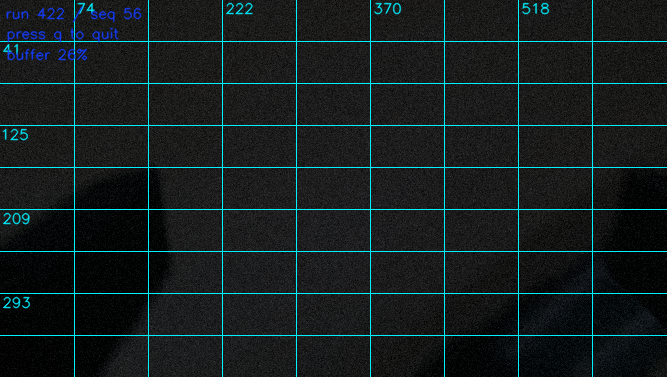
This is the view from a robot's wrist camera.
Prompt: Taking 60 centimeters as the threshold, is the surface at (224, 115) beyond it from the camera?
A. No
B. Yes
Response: A.

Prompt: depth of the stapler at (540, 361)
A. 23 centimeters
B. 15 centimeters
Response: B.

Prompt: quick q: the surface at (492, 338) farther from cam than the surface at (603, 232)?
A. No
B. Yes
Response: A.

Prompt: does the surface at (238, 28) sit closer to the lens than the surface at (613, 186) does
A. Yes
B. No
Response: B.

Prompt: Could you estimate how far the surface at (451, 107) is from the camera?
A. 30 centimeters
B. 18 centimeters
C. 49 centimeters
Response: A.

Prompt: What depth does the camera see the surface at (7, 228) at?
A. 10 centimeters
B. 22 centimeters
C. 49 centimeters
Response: B.

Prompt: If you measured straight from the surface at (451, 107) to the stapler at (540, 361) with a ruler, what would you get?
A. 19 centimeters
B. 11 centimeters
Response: A.

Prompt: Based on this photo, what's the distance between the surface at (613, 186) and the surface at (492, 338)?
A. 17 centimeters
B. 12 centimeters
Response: A.

